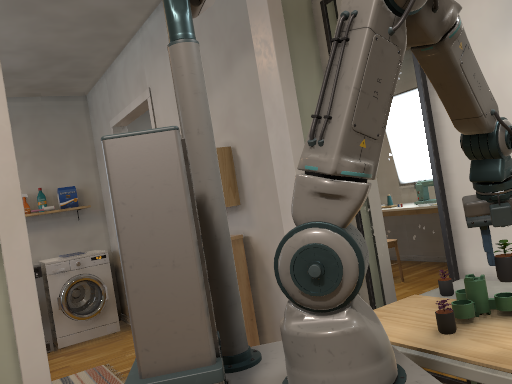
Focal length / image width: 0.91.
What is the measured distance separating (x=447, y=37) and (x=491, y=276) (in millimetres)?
1057

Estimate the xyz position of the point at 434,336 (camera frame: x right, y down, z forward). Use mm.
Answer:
(391, 317, 1027)

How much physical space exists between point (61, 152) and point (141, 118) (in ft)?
3.38

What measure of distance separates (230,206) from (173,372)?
2.17 m

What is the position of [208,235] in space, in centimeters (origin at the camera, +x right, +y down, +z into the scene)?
(-7.5, 6.8, 73.8)

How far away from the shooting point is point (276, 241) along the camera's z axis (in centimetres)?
247.7

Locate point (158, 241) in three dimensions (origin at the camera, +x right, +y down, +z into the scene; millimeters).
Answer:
(-113, 57, 541)

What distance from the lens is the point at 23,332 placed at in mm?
1313

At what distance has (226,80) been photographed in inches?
106.00

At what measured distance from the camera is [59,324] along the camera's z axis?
4.51m

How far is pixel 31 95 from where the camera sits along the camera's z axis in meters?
5.06

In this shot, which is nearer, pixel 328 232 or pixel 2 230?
pixel 328 232

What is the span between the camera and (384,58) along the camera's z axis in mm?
594

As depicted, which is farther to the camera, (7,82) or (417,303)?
(7,82)

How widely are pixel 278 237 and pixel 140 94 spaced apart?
209.7 cm

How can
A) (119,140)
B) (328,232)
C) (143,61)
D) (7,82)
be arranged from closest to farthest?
(119,140) → (328,232) → (143,61) → (7,82)

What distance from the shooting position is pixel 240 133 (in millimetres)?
2640

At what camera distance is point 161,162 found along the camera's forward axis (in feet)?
1.78

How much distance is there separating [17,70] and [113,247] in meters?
2.10

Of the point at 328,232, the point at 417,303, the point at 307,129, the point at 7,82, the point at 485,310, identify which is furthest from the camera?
the point at 7,82

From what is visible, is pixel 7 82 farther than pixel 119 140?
Yes

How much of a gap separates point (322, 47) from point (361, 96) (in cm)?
149.4

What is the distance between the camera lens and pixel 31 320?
4.352 feet
